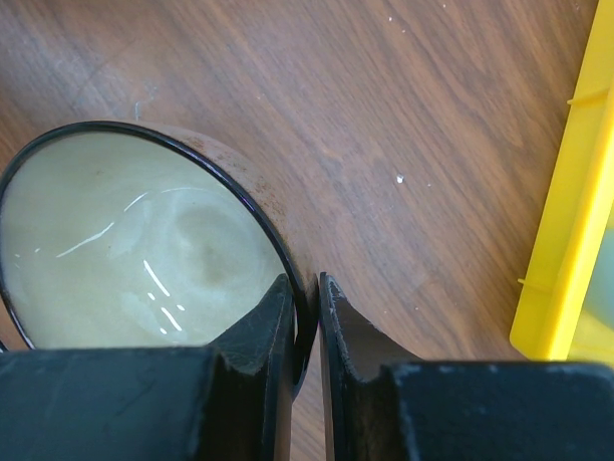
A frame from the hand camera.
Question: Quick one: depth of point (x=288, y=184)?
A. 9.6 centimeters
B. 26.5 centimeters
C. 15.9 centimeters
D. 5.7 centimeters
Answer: B

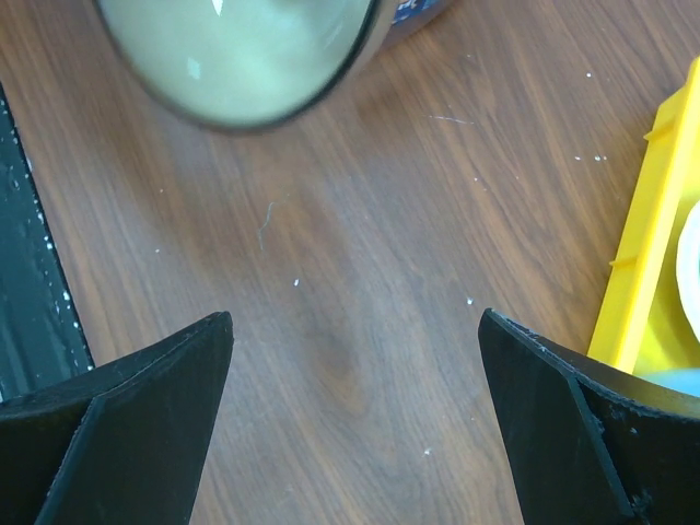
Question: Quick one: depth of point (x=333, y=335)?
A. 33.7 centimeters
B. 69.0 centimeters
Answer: A

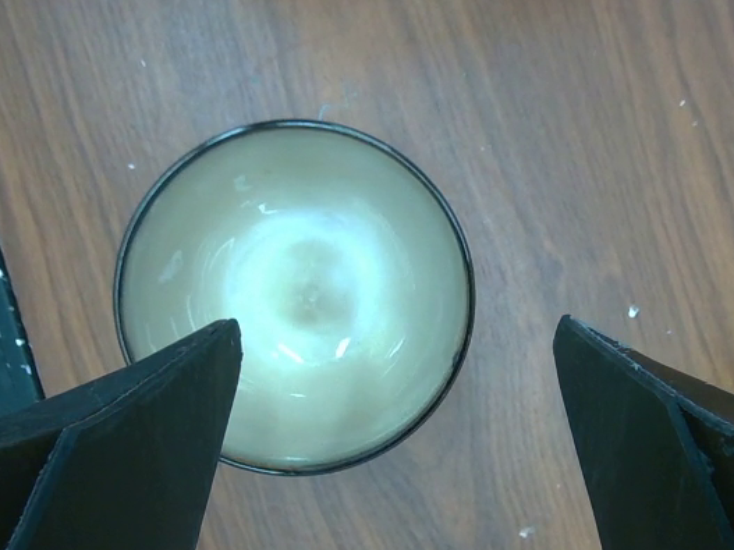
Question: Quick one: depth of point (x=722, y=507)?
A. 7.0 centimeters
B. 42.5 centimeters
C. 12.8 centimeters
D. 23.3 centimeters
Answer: A

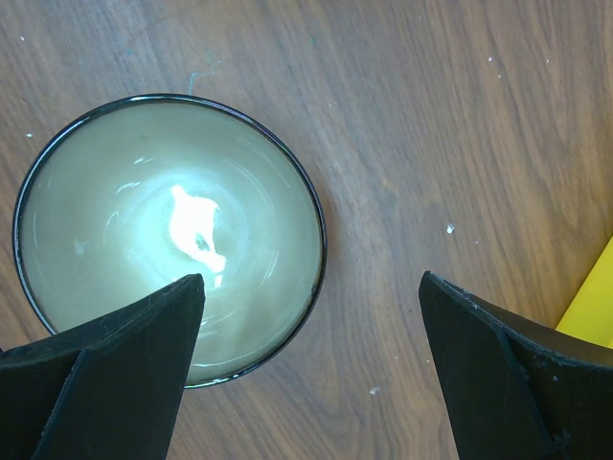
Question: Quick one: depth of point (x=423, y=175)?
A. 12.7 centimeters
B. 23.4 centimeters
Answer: B

